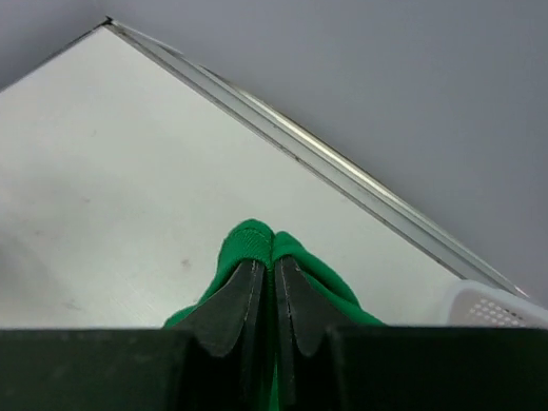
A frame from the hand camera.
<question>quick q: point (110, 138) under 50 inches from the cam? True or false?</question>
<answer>True.</answer>
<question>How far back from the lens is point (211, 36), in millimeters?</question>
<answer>About 717 millimeters from the camera.</answer>
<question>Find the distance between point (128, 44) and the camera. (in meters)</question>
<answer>The camera is 0.832 meters from point (128, 44).</answer>
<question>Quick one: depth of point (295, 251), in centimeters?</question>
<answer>It's 14.3 centimeters away.</answer>
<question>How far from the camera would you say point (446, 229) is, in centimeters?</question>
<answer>Somewhere near 67.9 centimeters.</answer>
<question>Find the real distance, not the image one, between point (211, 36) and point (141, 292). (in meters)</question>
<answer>Just about 0.445 meters.</answer>
